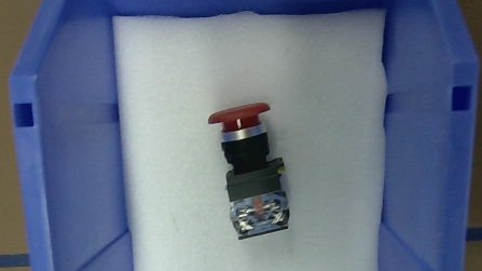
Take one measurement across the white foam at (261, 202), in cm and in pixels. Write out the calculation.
True size ~ 17.0 cm
Opposite edges: (127, 207), (381, 198)
Apparent size = sqrt((381 - 127)**2 + (207 - 198)**2) = 254 px
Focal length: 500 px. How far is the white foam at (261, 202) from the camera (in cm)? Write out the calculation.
Distance = focal length * true size / apparent size = 500 * 17.0 / 254 = 33.5 cm
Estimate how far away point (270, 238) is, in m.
0.340
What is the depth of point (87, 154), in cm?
27.8
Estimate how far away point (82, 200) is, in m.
0.271
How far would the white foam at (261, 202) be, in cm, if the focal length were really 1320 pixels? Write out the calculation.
Distance = focal length * true size / apparent size = 1320 * 17.0 / 254 = 88.3 cm
